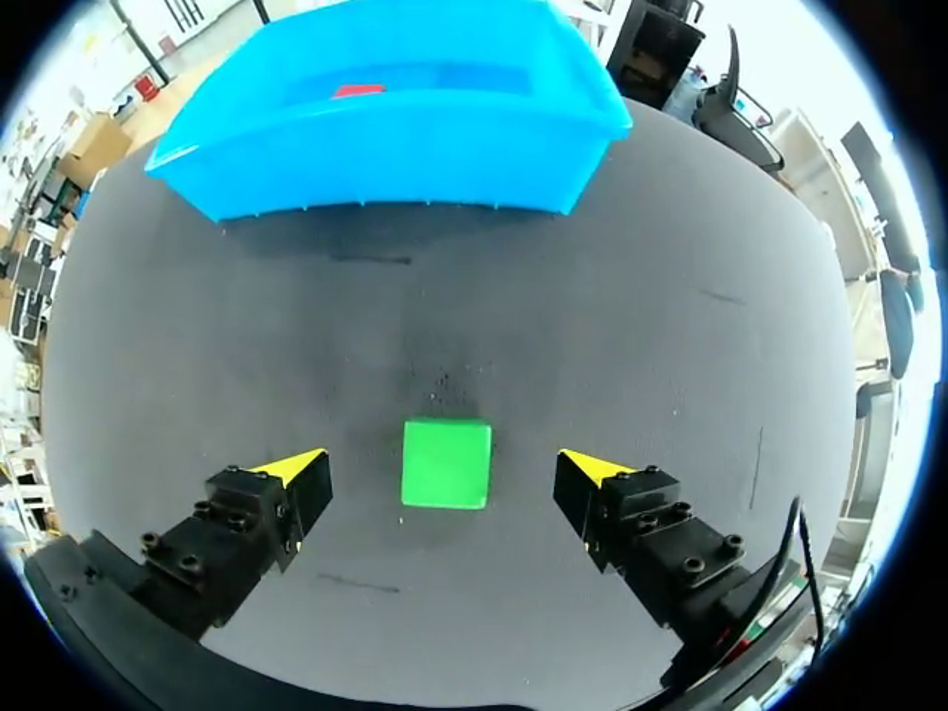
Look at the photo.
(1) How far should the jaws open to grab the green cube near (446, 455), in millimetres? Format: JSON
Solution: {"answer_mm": 28}
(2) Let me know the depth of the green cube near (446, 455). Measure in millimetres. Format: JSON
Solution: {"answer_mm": 96}
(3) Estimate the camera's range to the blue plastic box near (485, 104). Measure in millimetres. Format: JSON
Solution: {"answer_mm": 81}
